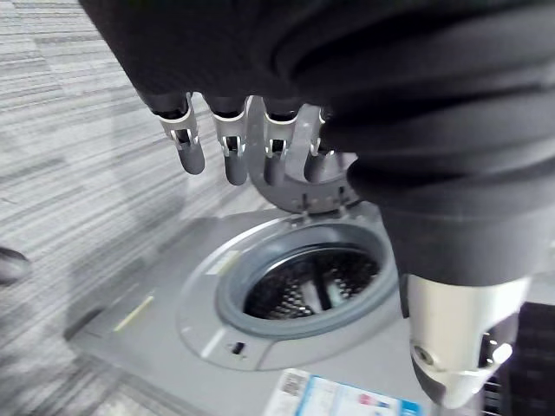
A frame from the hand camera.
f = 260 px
Input: How far is point (x=332, y=195) from where the picture was taken? Answer in a sentence.
Output: I'd say 63.1 cm.
Input: distance between point (x=521, y=235) and point (x=306, y=97)? Tell me briefly.
Output: Close to 6.5 cm.
Input: I'd like the distance from the camera to point (x=521, y=235). Tell me briefly.
Output: Maybe 6.7 cm.
Input: Estimate the true distance between point (x=247, y=386) and point (x=197, y=384). Tell me briefly.
Output: About 6.5 cm apart.
Input: Is the distance from the camera to point (x=407, y=273) smaller than the distance from the camera to point (x=306, y=97)?
Output: No.
Input: Point (x=171, y=380) and point (x=407, y=273): distance? Tell me briefly.
Output: Best guess: 33.6 cm.
